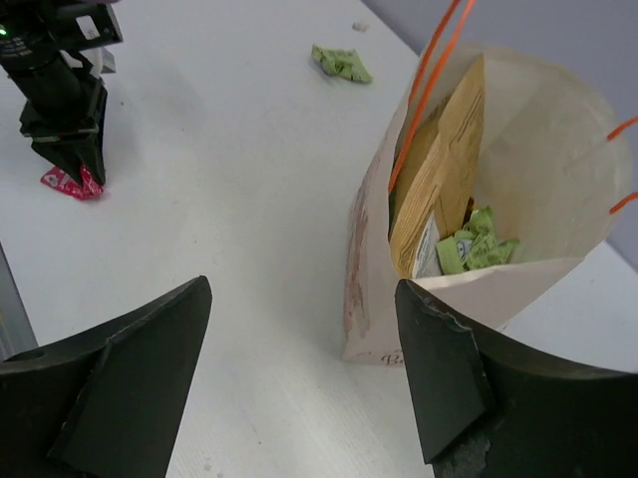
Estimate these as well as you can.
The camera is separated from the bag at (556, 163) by 338 mm.
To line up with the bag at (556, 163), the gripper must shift right.
